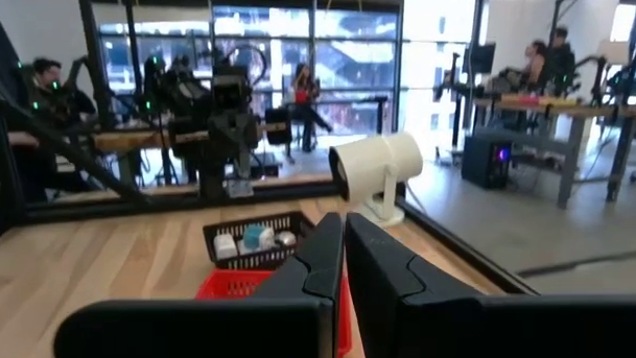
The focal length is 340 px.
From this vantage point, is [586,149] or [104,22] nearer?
[586,149]

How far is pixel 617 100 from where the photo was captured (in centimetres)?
276.4

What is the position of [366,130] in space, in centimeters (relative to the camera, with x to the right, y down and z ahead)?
(64.8, -65.2, 461.1)

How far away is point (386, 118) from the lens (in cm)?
466.7

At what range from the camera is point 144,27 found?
3.802 m

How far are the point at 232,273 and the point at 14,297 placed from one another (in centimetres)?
29.2

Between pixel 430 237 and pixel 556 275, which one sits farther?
pixel 556 275

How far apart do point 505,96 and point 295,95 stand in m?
2.264

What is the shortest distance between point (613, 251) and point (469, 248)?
2.308 m

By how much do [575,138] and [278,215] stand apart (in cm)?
305.5

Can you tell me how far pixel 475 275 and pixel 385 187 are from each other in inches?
7.84

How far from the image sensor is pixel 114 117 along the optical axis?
73.70 inches

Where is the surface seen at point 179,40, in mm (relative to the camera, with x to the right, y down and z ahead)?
(-1616, -1615, 3907)

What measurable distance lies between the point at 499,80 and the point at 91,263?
3.847 meters

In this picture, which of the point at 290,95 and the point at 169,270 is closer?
the point at 169,270

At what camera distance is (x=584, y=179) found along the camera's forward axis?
9.324ft

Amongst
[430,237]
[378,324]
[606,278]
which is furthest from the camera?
[606,278]

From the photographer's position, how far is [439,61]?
4659mm

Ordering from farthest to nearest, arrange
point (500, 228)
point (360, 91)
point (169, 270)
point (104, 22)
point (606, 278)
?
point (360, 91) → point (104, 22) → point (500, 228) → point (606, 278) → point (169, 270)

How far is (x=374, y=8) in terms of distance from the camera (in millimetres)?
4316

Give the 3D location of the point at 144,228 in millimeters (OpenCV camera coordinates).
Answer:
(-316, 89, 620)

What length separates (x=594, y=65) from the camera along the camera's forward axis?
9.152 feet

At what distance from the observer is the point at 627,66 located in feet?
8.978
